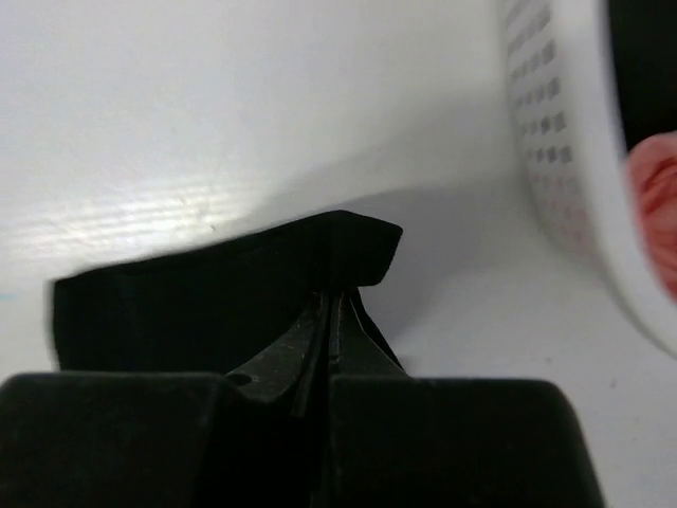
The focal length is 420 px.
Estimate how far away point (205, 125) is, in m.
0.177
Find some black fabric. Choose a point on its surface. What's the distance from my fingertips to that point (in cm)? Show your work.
Where the fingertips would meet: pixel (332, 303), depth ~ 14.9 cm
Black fabric: pixel (196, 311), depth ~ 18.8 cm
Forward = object depth - fingertip depth = 18.8 - 14.9 = 3.9 cm
Right of the fingertips ~ -6.3 cm
Down from the fingertips ~ 0.9 cm
Distance = sqrt(forward**2 + right**2 + down**2) = sqrt(3.9**2 + (-6.3)**2 + 0.9**2) = 7.5 cm
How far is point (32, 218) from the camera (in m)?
0.177
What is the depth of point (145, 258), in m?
0.184
